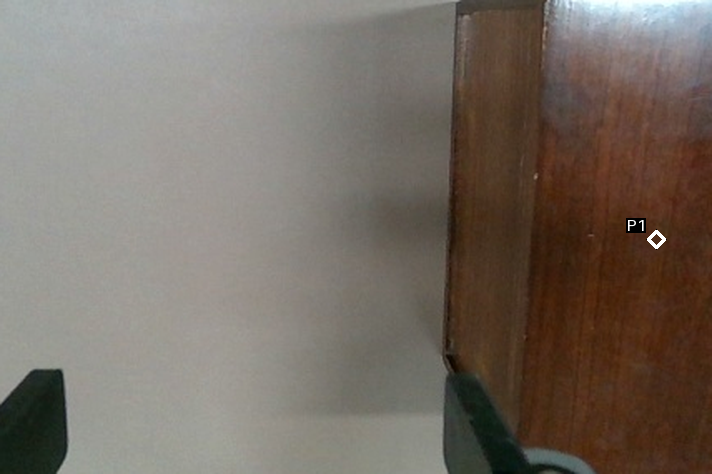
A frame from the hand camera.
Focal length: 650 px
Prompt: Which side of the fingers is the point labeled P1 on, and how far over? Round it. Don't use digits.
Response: Right twenty-four centimetres.

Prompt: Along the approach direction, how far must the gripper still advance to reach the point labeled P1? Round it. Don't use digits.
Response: Twenty-four centimetres.

